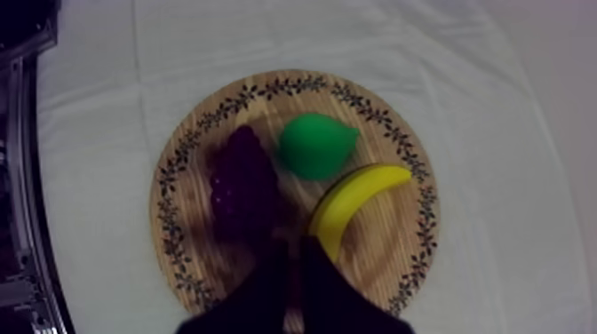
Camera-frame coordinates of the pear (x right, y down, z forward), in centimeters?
(0.9, -2.2, 31.2)

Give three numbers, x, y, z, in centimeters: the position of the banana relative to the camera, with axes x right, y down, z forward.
(4.0, 3.5, 32.3)

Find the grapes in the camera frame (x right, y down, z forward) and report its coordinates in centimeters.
(-5.8, 1.2, 30.1)

